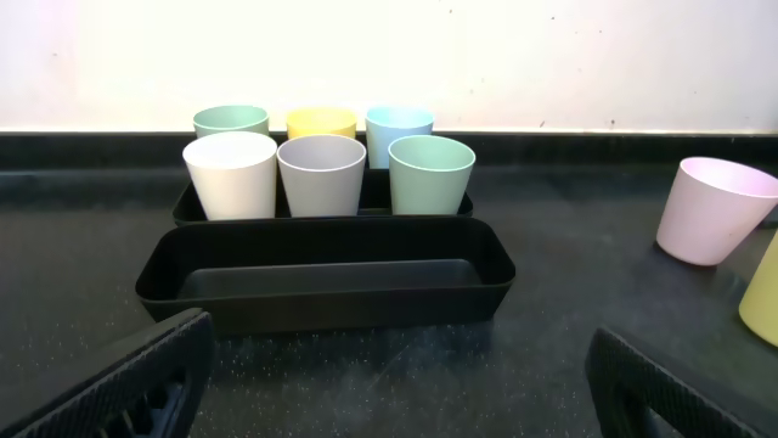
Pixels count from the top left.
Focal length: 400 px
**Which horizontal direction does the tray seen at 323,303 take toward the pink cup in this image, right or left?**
right

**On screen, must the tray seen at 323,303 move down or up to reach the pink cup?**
up

